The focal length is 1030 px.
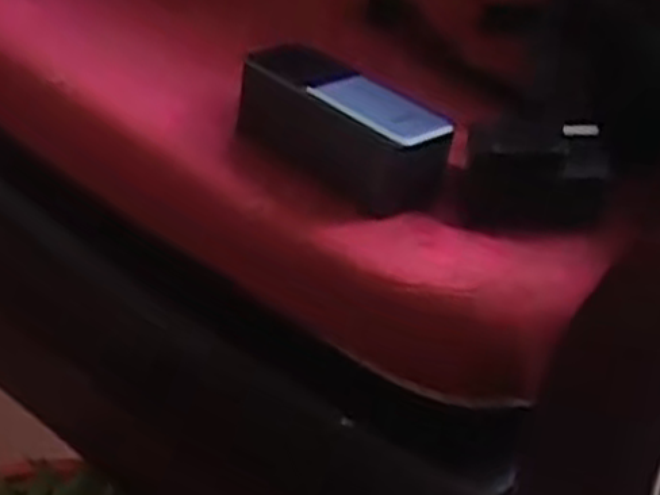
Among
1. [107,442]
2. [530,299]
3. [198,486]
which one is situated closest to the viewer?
[530,299]

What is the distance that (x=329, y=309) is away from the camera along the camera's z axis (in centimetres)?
55.3

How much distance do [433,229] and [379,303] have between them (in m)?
0.051

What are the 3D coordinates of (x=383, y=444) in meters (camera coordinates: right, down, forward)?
(0.029, 0.105, 0.544)

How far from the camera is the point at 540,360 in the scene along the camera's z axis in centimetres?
51.7

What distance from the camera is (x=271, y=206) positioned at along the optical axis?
558 millimetres

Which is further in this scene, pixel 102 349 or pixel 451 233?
pixel 102 349

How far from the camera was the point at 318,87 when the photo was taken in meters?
0.564

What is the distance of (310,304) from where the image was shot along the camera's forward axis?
1.838 ft

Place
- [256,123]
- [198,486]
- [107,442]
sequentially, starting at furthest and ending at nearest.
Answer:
[107,442]
[198,486]
[256,123]

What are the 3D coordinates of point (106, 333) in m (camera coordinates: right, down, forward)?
(-0.147, 0.056, 0.672)

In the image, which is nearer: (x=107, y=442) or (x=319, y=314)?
(x=319, y=314)

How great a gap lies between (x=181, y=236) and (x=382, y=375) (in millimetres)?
144

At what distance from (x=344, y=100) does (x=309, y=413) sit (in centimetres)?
17.1

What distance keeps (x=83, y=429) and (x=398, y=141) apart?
0.347m

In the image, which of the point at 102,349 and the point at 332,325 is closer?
the point at 332,325

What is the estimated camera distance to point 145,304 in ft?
2.012

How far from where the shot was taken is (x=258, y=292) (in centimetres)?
58.0

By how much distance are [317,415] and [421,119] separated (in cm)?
17.1

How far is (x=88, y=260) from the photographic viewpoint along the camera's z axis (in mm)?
633

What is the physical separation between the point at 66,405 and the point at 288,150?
0.950 feet

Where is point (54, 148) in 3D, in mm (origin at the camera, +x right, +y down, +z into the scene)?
(-176, -63, 659)

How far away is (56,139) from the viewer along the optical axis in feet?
2.158
